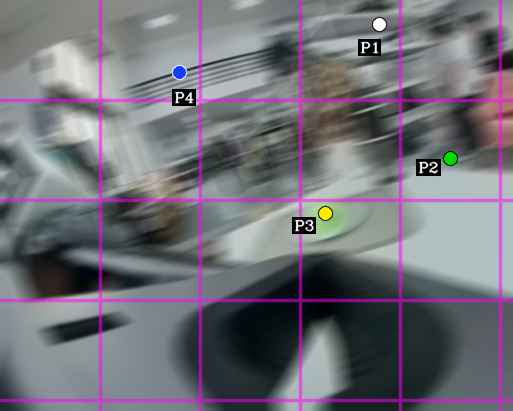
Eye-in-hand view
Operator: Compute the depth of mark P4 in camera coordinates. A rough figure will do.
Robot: 21 feet, roughly.
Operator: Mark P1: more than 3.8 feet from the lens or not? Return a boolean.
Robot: True
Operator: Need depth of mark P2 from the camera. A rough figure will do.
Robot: Its depth is about 5 feet.
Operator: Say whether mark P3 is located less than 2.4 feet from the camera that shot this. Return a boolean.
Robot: True
